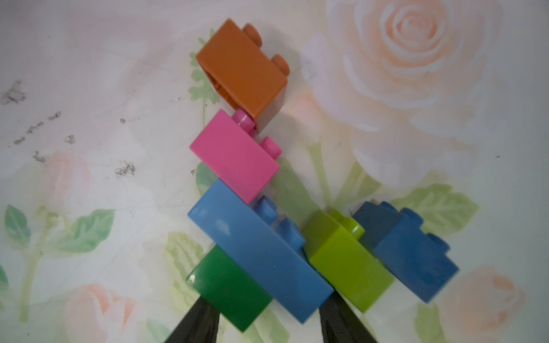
aim check on the pink brick at (244,166), tolerance 1.3 inches
Return a boolean. false
Camera distance of the pink brick at (244,166)? Round it. 3 inches
